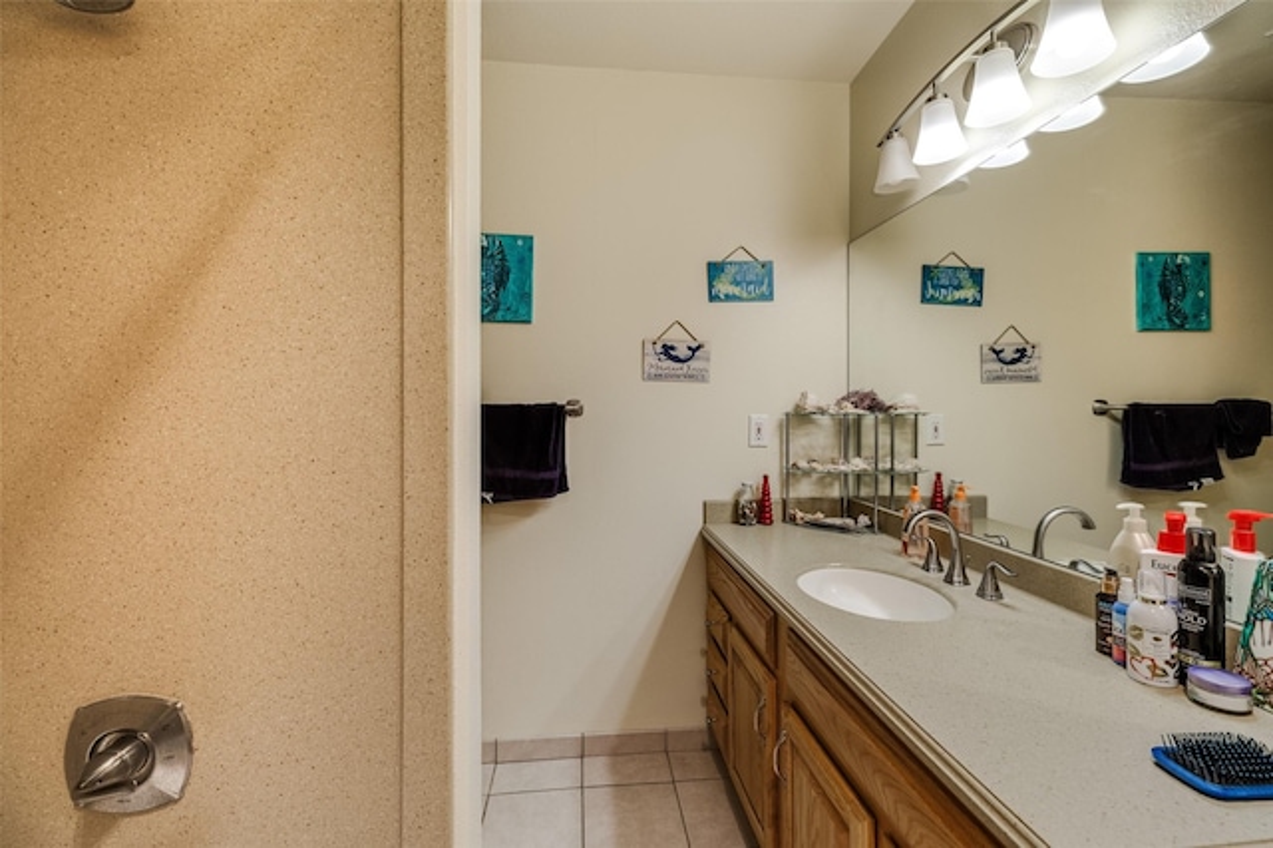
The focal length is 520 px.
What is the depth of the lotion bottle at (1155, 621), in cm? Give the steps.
Edges: (1153, 569), (1151, 686)
True span ≈ 18.2 cm
Apparent span = √((1153 - 1151)² + (686 - 569)²) = 117 px
Depth = focal length · true span / apparent span = 520 · 18.2 / 117 = 80.9 cm
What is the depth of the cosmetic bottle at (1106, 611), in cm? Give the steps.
Edges: (1109, 567), (1099, 653)
True span ≈ 15.2 cm
Apparent span = √((1109 - 1099)² + (653 - 567)²) = 87 px
Depth = focal length · true span / apparent span = 520 · 15.2 / 87 = 90.9 cm
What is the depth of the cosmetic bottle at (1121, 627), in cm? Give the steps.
Edges: (1126, 577), (1115, 663)
True span ≈ 14.7 cm
Apparent span = √((1126 - 1115)² + (663 - 577)²) = 87 px
Depth = focal length · true span / apparent span = 520 · 14.7 / 87 = 87.9 cm
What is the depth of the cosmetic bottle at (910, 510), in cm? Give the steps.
Edges: (916, 484), (913, 558)
True span ≈ 21.7 cm
Apparent span = √((916 - 913)² + (558 - 484)²) = 74 px
Depth = focal length · true span / apparent span = 520 · 21.7 / 74 = 152.5 cm
